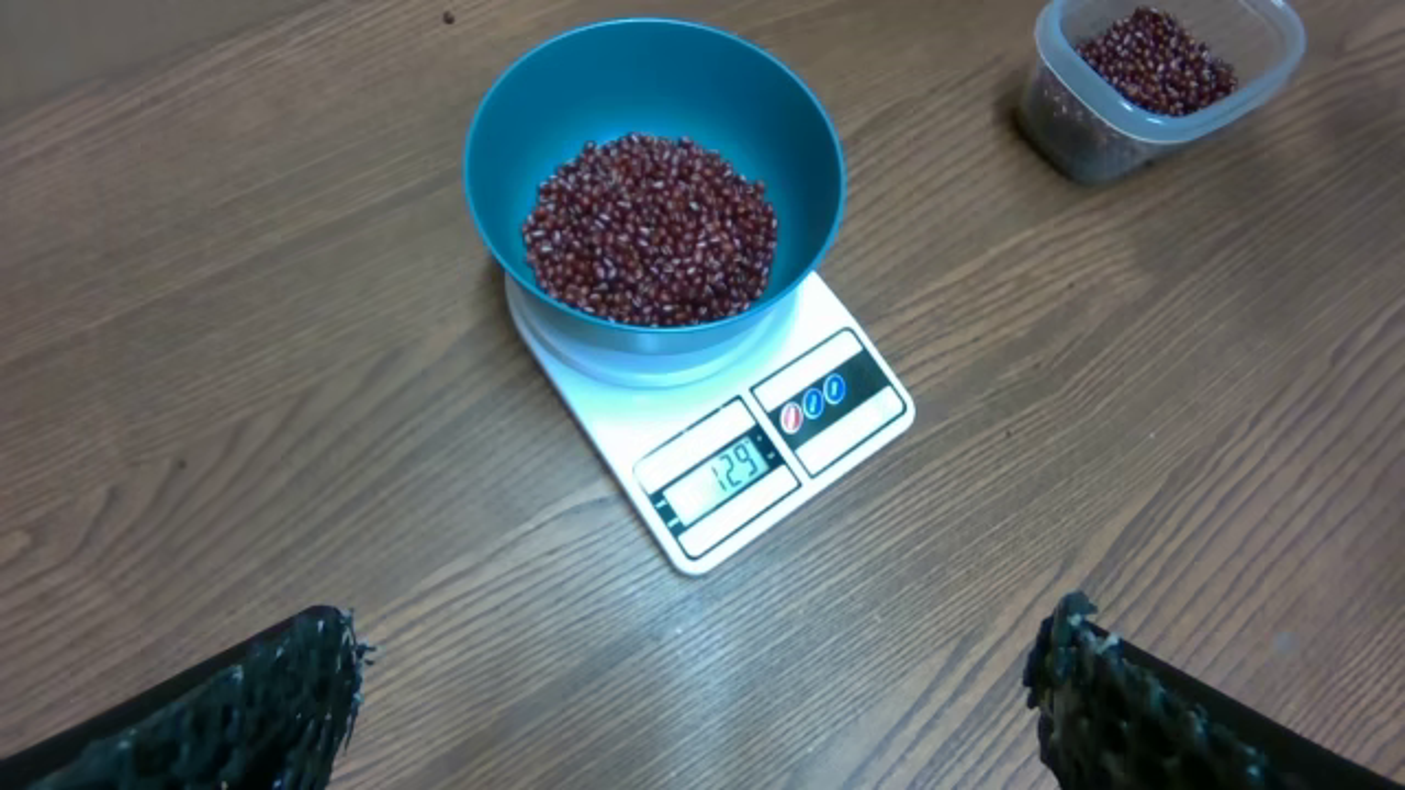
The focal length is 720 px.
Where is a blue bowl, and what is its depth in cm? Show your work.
Position in the image: (666, 77)
Edge pixels: (525, 289), (782, 63)
Size in the image = sqrt((782 - 525)^2 + (289 - 63)^2) = 342 px
True size ≈ 16.3 cm
Depth = focal length * true size / size in the image = 720 * 16.3 / 342 = 34.3 cm
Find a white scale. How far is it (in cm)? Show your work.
Position in the image: (729, 426)
Edge pixels: (591, 436), (821, 284)
Size in the image = sqrt((821 - 591)^2 + (436 - 284)^2) = 276 px
True size ≈ 14.8 cm
Depth = focal length * true size / size in the image = 720 * 14.8 / 276 = 38.6 cm
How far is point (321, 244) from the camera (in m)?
0.39
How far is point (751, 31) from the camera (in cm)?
48.3
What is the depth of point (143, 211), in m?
0.39
